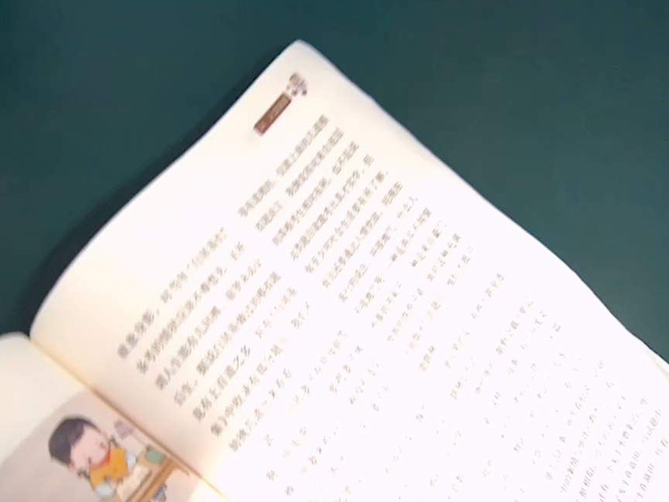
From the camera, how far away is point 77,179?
0.202 metres

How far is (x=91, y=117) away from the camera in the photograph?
0.689 feet

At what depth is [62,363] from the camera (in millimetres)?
167

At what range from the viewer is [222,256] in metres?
0.195

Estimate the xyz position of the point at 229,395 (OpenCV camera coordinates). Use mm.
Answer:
(-37, 47, 175)

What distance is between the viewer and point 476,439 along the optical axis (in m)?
0.197

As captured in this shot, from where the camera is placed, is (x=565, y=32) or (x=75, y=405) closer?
(x=75, y=405)

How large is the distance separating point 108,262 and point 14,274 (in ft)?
0.123

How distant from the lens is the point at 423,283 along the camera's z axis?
0.215 meters

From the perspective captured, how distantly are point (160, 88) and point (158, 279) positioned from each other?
0.265ft

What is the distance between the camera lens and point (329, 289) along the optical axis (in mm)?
201

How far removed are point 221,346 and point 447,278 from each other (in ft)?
0.321

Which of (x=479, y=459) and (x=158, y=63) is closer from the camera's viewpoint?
(x=479, y=459)

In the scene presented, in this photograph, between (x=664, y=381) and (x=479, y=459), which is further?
(x=664, y=381)

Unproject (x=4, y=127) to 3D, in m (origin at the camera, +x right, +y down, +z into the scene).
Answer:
(-0.129, -0.044, 0.201)

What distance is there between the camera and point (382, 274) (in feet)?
0.690

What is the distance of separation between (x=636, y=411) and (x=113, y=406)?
21.9 centimetres

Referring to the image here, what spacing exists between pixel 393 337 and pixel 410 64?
12.6cm

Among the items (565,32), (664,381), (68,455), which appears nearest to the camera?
(68,455)

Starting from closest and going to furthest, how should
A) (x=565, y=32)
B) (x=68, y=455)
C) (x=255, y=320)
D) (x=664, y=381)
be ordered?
(x=68, y=455) < (x=255, y=320) < (x=664, y=381) < (x=565, y=32)

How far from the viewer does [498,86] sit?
0.269 metres

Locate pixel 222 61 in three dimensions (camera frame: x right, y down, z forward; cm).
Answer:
(-4.9, -7.5, 23.1)

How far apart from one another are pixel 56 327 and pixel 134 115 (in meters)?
0.088
